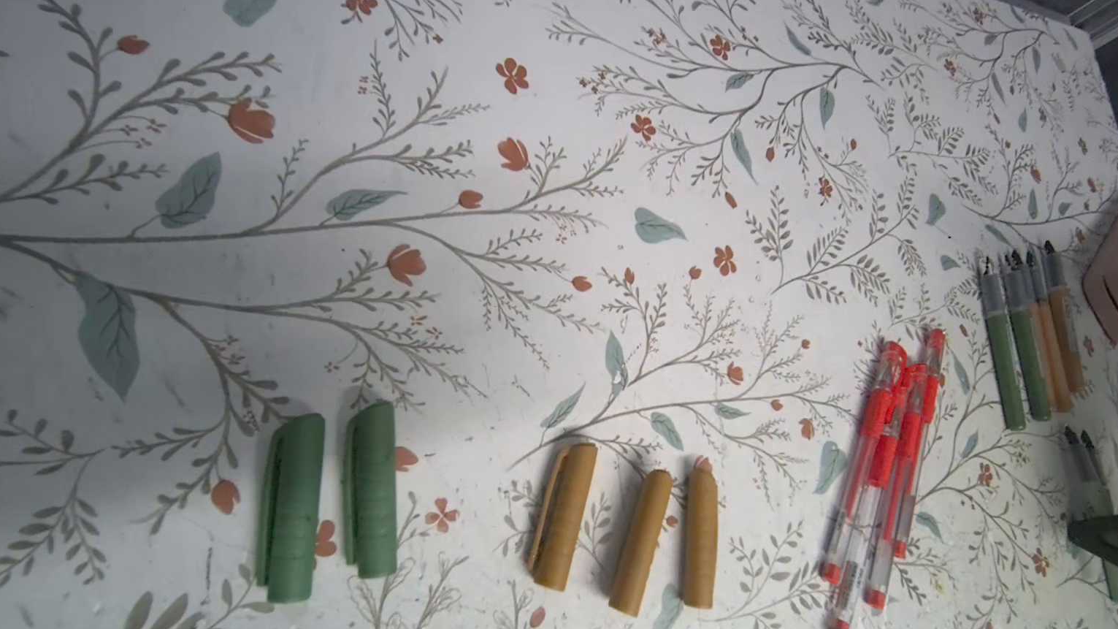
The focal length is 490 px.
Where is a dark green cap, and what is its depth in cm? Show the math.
Position in the image: (298, 441)
Opposite edges: (262, 505), (317, 510)
Span in the image = √((317 − 262)² + (510 − 505)²) = 55 px
True span ≈ 1.9 cm
Depth = focal length × true span ÷ span in the image = 490 × 1.9 ÷ 55 = 16.9 cm
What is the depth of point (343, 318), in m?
0.190
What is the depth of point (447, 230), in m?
0.212
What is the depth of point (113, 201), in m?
0.166
